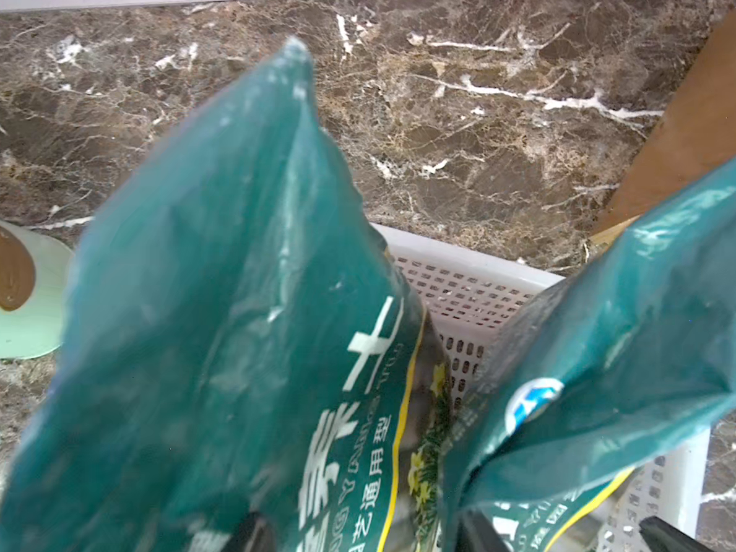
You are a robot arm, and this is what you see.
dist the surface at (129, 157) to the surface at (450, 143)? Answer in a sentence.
The direct distance between the surface at (129, 157) and the surface at (450, 143) works out to 0.306 meters.

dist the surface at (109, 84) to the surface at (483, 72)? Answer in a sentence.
The direct distance between the surface at (109, 84) and the surface at (483, 72) works out to 0.363 meters.

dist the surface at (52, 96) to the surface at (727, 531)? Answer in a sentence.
The direct distance between the surface at (52, 96) and the surface at (727, 531) works out to 0.731 meters.

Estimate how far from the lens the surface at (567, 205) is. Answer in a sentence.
From where the picture was taken, the surface at (567, 205) is about 0.407 meters away.

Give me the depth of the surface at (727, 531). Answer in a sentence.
Seen from the camera, the surface at (727, 531) lies at a depth of 0.367 meters.

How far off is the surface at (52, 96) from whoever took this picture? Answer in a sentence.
Along the camera's viewing axis, the surface at (52, 96) is 0.402 meters out.

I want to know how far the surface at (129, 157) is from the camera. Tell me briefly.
The surface at (129, 157) is at a depth of 0.396 meters.

